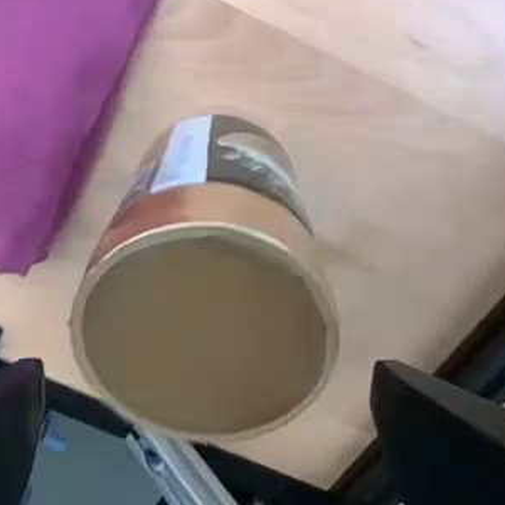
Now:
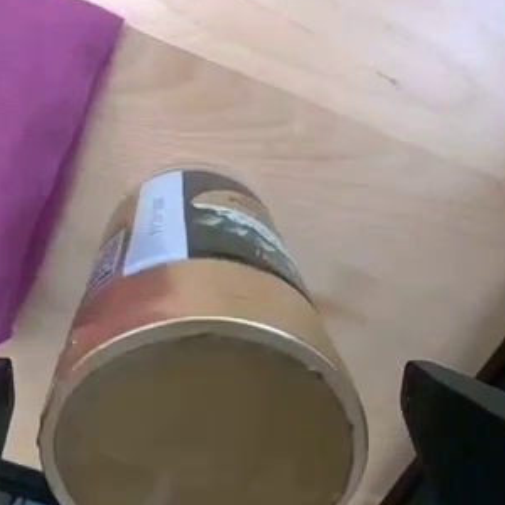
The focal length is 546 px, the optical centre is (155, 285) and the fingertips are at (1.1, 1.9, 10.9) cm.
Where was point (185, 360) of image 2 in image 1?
[194, 259]
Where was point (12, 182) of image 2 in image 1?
[62, 112]
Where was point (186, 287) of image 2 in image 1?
[200, 201]
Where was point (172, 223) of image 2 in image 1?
[197, 155]
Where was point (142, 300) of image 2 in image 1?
[164, 209]
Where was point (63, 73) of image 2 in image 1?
[113, 15]
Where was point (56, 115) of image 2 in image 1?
[105, 53]
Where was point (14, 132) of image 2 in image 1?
[67, 67]
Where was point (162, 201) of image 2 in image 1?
[191, 137]
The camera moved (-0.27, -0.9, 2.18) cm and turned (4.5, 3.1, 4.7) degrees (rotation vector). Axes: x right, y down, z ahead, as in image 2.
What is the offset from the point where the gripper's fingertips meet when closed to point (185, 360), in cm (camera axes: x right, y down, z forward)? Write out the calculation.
Same point in image 1: (194, 259)
Lens distortion: small
With the camera's turn undone = (194, 259) rotated by (-4.5, -3.1, -4.7) degrees = (164, 300)
Parallax in y = 300 - 360 = -60 px
Pixels from centre = 300 - 285 = 15 px
Depth = (focal length × move down - pixels from centre × move ahead) / parallax = (546 × (-0.9) - 15 × 2.18) / (-60) = (-491.4 - 32.7) / (-60) = -524.1 / (-60) = 8.7 cm
Right of the camera = (x - centre x) × depth / focal length = (185 - 155) × 8.7 / 546 = 0.5 cm
Down from the camera = (y - centre y) × depth / focal length = (360 - 285) × 8.7 / 546 = 1.2 cm
From the fingertips = (right, down, depth) - fingertips = (0.5, 1.2, 8.7) - (1.1, 1.9, 10.9) = (-0.6, -0.7, -2.2) cm
Between the fingers? maybe
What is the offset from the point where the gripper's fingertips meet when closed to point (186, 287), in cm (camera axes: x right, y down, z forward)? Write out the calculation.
Same point in image 1: (200, 201)
Lens distortion: small
With the camera's turn undone = (200, 201) rotated by (-4.5, -3.1, -4.7) degrees = (165, 242)
Parallax in y = 242 - 287 = -45 px
Pixels from centre = 242 - 285 = -43 px
Depth = (focal length × move down - pixels from centre × move ahead) / parallax = (546 × (-0.9) - (-43) × 2.18) / (-45) = (-491.4 - (-93.74)) / (-45) = -397.66 / (-45) = 8.8 cm
Right of the camera = (x - centre x) × depth / focal length = (186 - 155) × 8.8 / 546 = 0.5 cm
Down from the camera = (y - centre y) × depth / focal length = (287 - 285) × 8.8 / 546 = 0.0 cm
From the fingertips = (right, down, depth) - fingertips = (0.5, 0.0, 8.8) - (1.1, 1.9, 10.9) = (-0.6, -1.9, -2.1) cm
Between the fingers? no
